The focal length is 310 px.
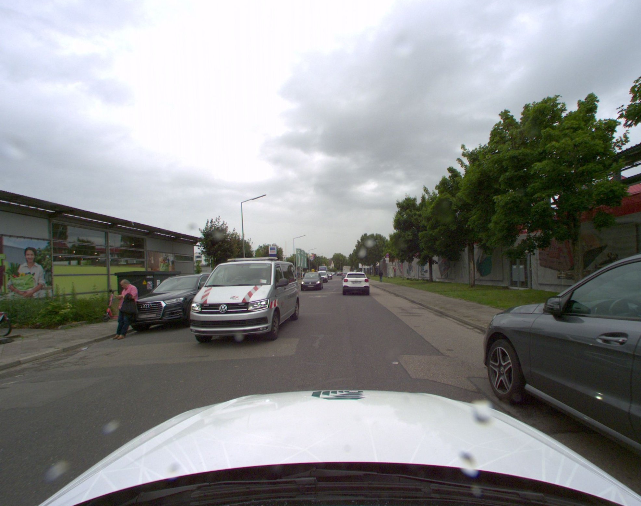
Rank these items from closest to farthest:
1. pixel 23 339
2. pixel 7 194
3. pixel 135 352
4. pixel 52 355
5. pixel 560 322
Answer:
pixel 560 322 < pixel 135 352 < pixel 52 355 < pixel 23 339 < pixel 7 194

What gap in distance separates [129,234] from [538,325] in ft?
78.5

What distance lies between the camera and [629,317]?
2165 mm

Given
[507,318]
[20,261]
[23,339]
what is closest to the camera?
[507,318]

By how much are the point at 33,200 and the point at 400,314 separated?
15702 mm

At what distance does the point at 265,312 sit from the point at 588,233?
1517 centimetres

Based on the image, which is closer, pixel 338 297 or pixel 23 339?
pixel 23 339

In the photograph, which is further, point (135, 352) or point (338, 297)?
point (338, 297)

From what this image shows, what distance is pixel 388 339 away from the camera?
6.92 m

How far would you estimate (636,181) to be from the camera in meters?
13.3

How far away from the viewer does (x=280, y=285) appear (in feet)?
26.2

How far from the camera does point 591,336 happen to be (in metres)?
2.35

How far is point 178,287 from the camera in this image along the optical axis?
1222 centimetres

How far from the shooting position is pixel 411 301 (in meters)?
16.6

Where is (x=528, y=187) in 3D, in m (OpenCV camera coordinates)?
(7.67, -2.37, 11.37)

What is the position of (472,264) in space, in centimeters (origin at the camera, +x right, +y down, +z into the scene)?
(1064, 78, 2141)

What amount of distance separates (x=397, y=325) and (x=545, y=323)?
600 centimetres

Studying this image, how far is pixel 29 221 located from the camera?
15.1 m

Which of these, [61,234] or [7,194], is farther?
[61,234]

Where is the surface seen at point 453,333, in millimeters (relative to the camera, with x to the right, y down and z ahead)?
(3428, 2032, 7809)

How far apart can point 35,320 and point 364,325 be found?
1115 cm

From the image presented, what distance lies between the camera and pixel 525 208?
11.9 meters

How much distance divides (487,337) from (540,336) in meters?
1.20
